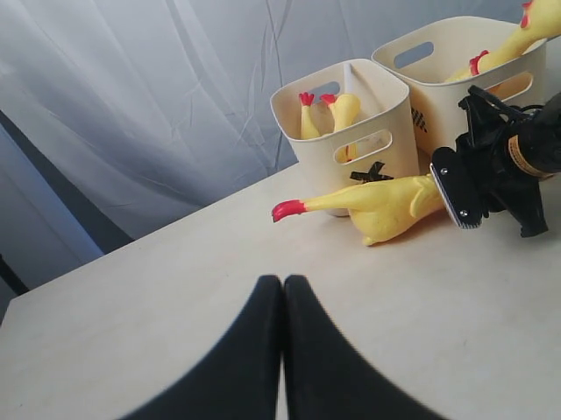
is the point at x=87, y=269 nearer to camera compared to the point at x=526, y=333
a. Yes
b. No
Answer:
b
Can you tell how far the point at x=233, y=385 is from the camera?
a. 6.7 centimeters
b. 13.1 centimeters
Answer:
a
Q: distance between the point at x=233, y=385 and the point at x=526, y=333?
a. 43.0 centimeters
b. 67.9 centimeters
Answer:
a
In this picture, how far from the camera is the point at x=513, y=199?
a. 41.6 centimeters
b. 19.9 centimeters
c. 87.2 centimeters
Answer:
a
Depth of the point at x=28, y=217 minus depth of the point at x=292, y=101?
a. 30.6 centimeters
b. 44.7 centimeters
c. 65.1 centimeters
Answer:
a
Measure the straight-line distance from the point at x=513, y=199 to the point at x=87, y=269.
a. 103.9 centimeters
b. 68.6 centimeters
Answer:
b
